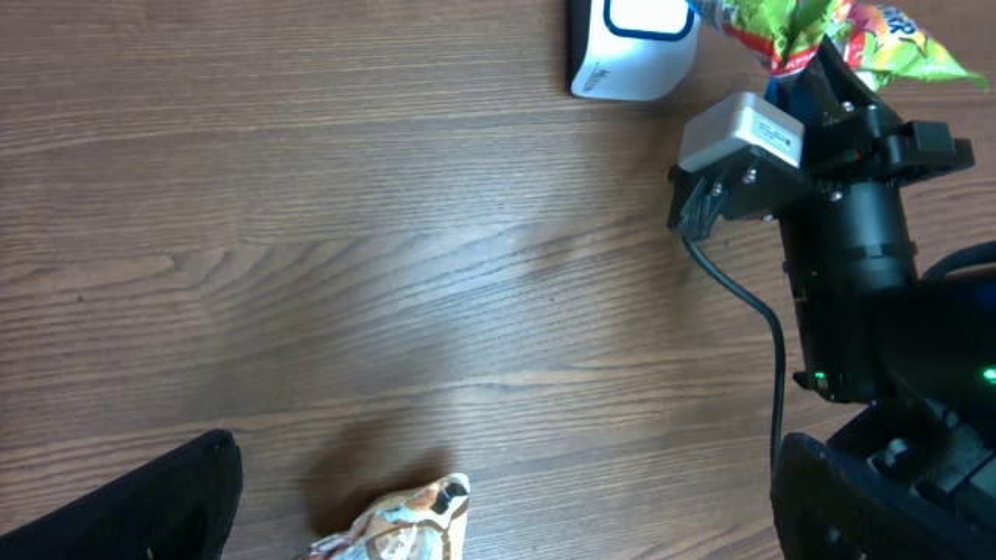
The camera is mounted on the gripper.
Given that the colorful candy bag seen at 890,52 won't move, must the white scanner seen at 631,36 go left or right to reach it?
Right
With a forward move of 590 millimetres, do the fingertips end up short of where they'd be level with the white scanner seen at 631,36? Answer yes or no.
No
